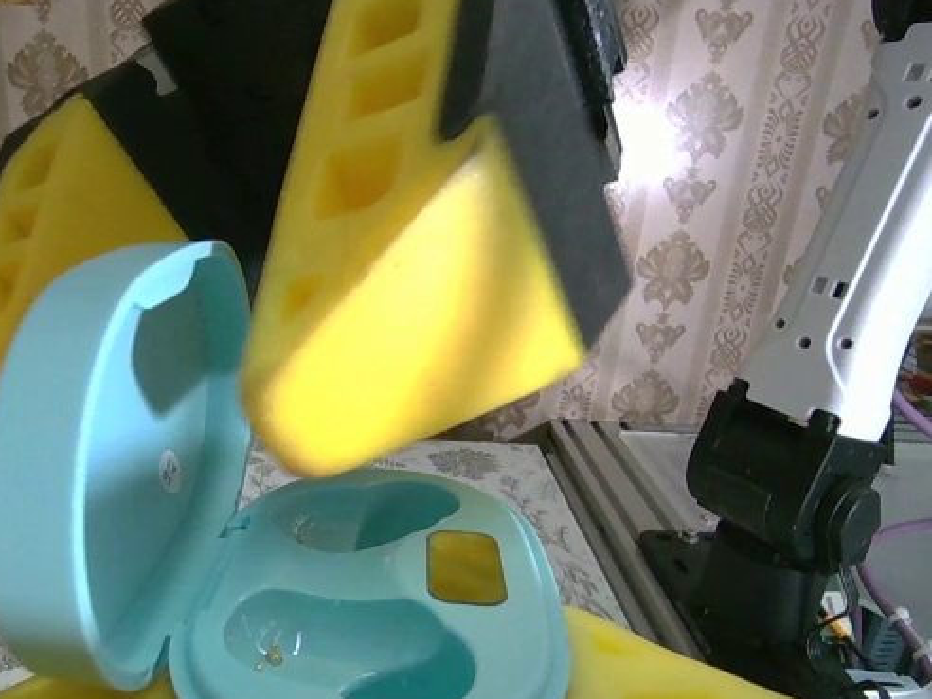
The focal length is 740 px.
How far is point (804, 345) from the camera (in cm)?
37.4
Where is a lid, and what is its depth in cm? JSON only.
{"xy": [118, 434], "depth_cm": 7.2}
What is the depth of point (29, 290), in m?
0.11
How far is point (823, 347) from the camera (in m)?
0.36
